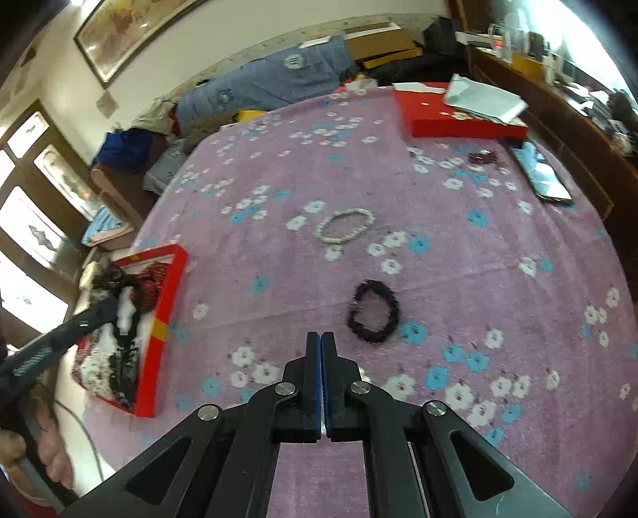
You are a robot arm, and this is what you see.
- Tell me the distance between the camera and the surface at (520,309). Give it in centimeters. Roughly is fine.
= 18
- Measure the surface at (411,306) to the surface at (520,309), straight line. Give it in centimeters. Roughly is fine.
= 12
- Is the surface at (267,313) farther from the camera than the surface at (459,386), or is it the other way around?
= surface at (267,313)
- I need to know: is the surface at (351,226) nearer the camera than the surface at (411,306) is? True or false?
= False.
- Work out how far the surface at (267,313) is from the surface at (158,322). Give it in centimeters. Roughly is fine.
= 16
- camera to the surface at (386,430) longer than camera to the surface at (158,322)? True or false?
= False.
